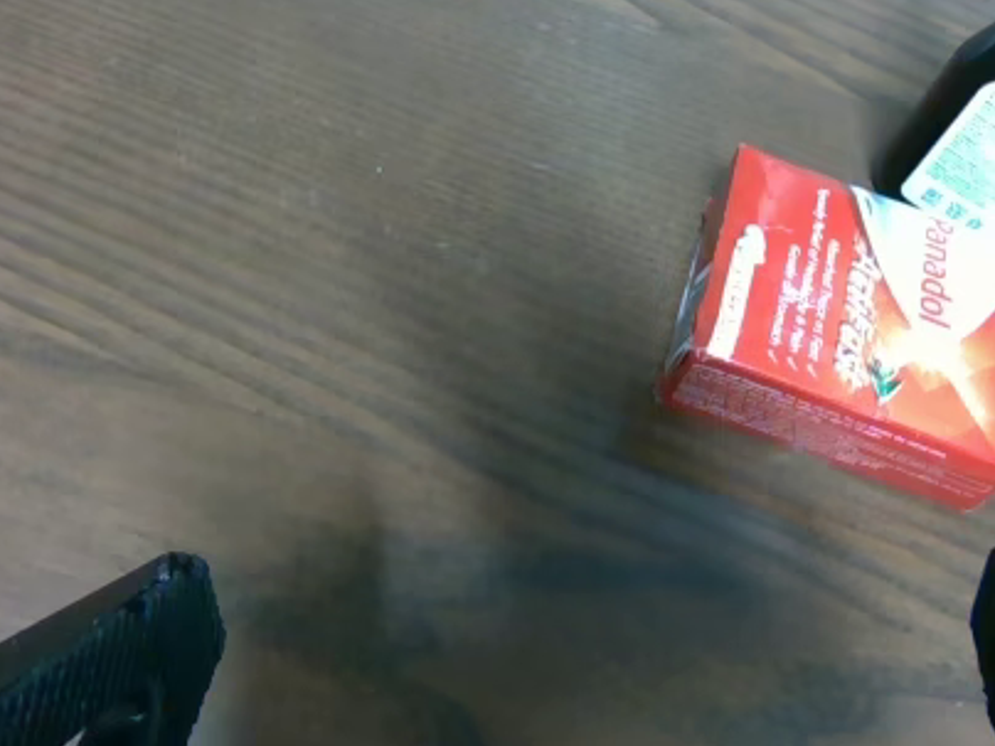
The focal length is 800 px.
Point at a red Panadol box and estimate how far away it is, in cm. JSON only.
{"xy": [843, 348], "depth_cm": 19.4}
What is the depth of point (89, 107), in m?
0.23
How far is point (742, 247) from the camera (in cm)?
20.4
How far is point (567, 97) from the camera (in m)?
0.26
